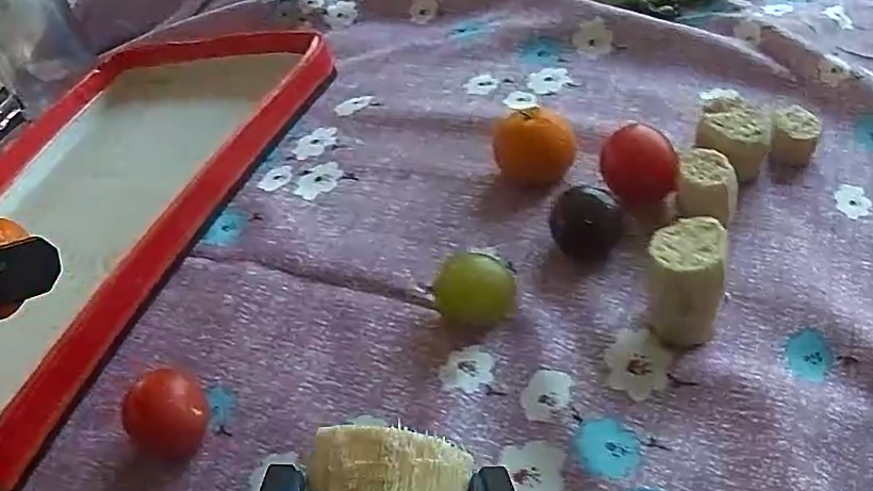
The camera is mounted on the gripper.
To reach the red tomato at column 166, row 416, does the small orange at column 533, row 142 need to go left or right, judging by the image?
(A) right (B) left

(B)

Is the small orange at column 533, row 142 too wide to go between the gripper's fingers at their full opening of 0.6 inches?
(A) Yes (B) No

(A)

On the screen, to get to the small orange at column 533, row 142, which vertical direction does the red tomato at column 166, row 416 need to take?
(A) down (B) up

(B)

